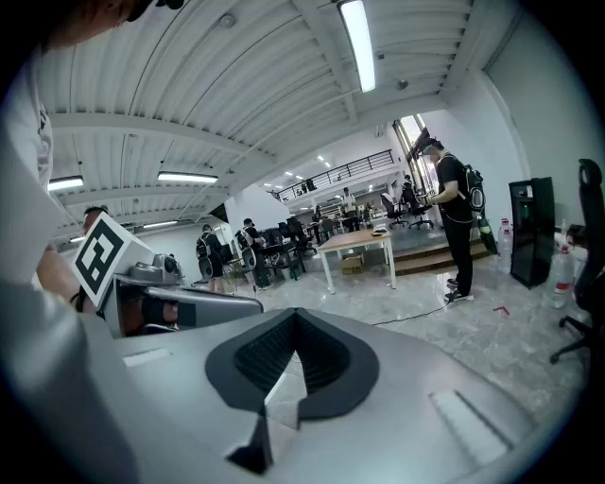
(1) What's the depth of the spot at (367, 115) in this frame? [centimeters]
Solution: 208.7 centimeters
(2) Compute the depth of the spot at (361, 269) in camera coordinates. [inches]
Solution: 100.6 inches
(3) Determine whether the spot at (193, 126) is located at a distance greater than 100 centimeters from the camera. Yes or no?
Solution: Yes
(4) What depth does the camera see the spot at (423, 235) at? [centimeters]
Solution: 263.9 centimeters
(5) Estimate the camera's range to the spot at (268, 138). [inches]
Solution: 94.0 inches
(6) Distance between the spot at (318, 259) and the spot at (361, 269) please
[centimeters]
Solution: 107.8 centimeters
